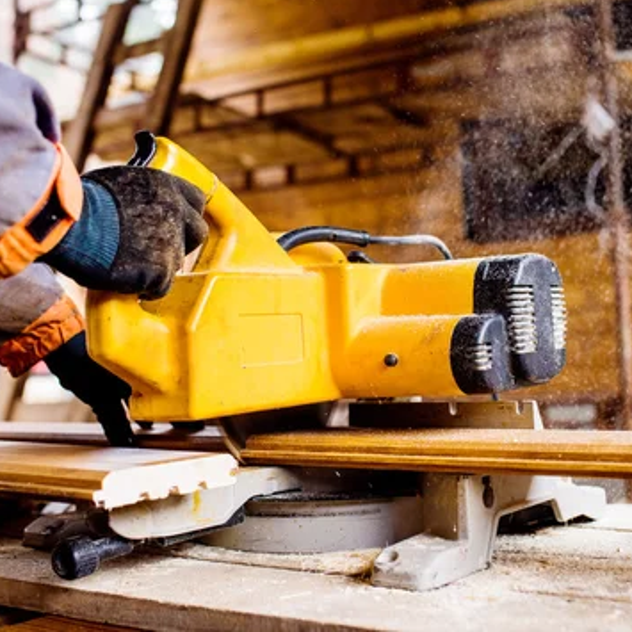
From where the camera stands, is the miter saw at <330, 372> or the orange glove cuff at <20, 235> closer? Use a full sentence.
Comparing the miter saw at <330, 372> with the orange glove cuff at <20, 235>, the nearer to the camera is the orange glove cuff.
Guess how far the saw motor housing at <323, 323> is from the lens. No need to be exact. Use a full sentence.
The camera is separated from the saw motor housing at <323, 323> by 1170 mm.
distance from camera to the work glove at <130, 232>? No need to be exact. Use a full sentence.
The range from the camera to the work glove at <130, 232> is 982 mm.
Tell me if pixel <66, 339> is beyond 600 mm from the camera.
Yes
